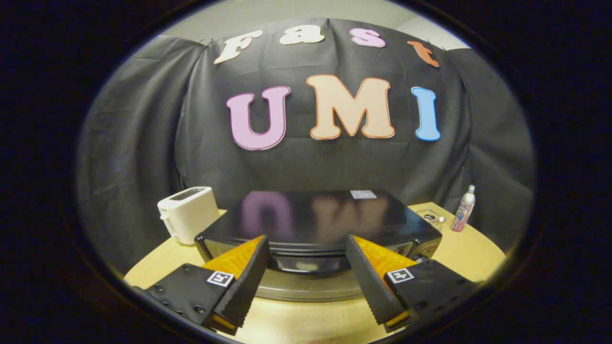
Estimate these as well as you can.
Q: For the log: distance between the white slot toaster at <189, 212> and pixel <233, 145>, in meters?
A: 0.390
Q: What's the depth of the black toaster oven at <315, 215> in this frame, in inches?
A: 9.0
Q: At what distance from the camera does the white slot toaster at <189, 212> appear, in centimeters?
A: 36.6
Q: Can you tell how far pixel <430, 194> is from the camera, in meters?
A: 0.637
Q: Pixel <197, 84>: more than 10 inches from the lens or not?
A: Yes.
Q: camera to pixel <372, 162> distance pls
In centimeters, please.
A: 60.6
